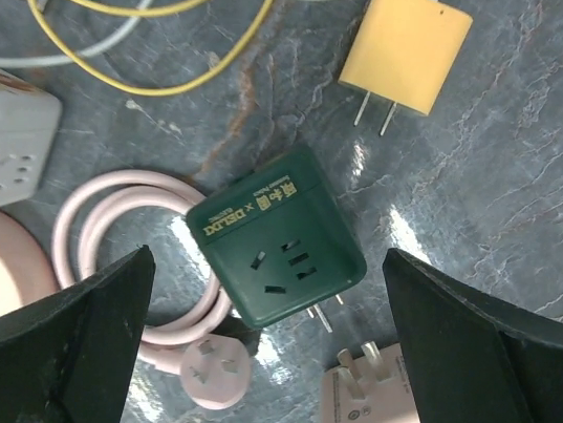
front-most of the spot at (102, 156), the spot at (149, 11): The spot at (149, 11).
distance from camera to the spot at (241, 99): 204 millimetres.
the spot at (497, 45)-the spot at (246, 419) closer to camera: The spot at (497, 45).
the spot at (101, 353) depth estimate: 106 millimetres.
